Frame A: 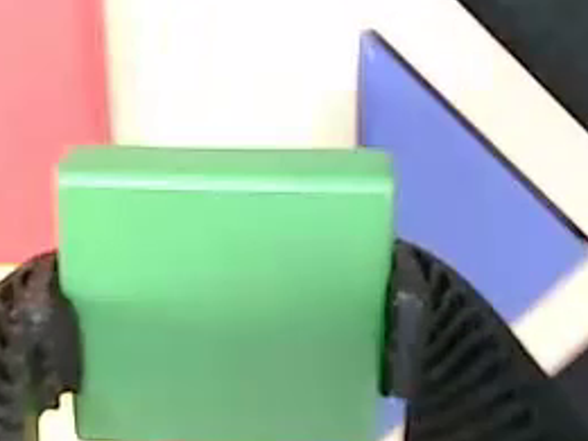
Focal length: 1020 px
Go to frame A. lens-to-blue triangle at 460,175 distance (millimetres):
160
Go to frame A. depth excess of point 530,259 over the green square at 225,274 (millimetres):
44
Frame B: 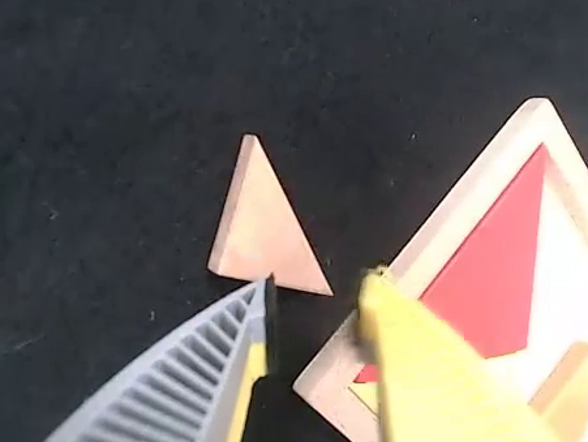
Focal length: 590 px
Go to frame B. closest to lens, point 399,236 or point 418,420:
point 418,420
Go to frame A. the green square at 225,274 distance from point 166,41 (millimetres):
45
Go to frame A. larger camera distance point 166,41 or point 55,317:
point 166,41
